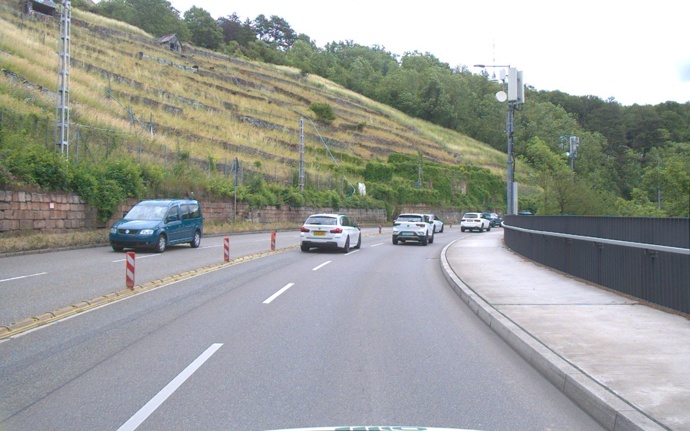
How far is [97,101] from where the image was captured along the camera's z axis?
38.6m

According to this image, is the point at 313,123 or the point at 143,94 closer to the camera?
the point at 143,94

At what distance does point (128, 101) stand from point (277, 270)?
136ft

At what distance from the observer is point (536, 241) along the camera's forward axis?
17.0 metres

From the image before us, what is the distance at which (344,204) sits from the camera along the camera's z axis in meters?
53.9

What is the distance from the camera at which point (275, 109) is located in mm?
76570

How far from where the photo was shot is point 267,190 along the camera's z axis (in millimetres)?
41443

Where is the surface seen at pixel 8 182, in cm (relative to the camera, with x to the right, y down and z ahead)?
(-1030, -83, 1745)

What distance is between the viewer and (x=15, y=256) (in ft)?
55.5

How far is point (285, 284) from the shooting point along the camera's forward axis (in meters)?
12.4

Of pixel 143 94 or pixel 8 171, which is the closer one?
pixel 8 171

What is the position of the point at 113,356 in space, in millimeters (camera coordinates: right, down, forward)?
(-2522, 1465, 6180)

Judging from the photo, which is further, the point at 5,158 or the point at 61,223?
the point at 61,223

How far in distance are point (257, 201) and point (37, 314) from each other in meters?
30.8

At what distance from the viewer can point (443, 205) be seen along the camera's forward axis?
76.8 meters

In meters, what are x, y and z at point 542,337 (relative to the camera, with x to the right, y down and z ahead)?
(2.20, 1.37, 6.66)

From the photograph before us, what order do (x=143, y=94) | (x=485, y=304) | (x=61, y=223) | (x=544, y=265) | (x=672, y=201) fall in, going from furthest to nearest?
(x=143, y=94)
(x=61, y=223)
(x=544, y=265)
(x=672, y=201)
(x=485, y=304)

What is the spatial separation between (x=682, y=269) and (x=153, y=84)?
6318 centimetres

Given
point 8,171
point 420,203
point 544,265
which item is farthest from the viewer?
point 420,203

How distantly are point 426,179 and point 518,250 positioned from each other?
56949mm

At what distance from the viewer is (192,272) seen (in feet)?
45.6

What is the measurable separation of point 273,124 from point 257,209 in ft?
103

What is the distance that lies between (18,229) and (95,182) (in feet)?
14.0
